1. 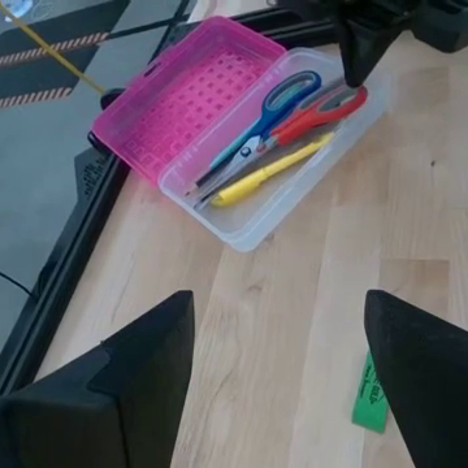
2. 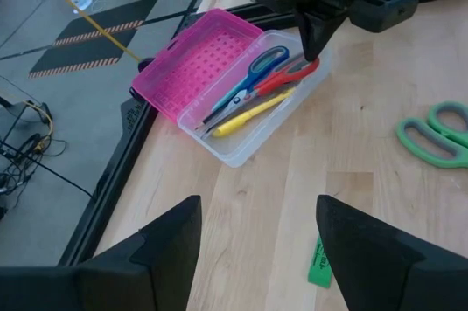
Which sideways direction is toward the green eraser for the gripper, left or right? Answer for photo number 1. right
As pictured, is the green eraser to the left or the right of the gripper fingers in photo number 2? right
